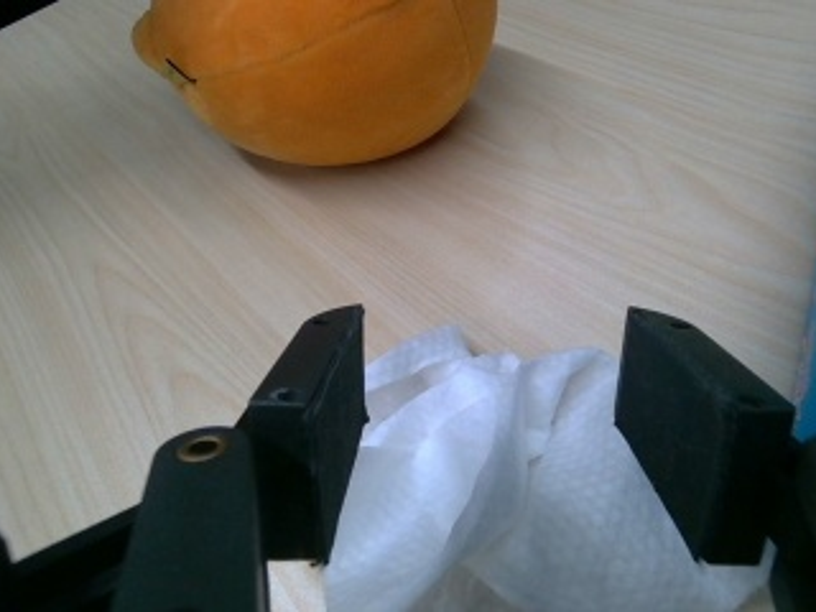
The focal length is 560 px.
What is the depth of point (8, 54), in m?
0.42
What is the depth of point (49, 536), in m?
0.17
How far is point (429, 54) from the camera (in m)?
0.20
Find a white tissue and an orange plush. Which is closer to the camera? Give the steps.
White tissue: pixel (503, 516), depth ~ 13.0 cm
Orange plush: pixel (327, 82), depth ~ 19.5 cm
Compare the depths: 13.0 < 19.5
Closer: white tissue
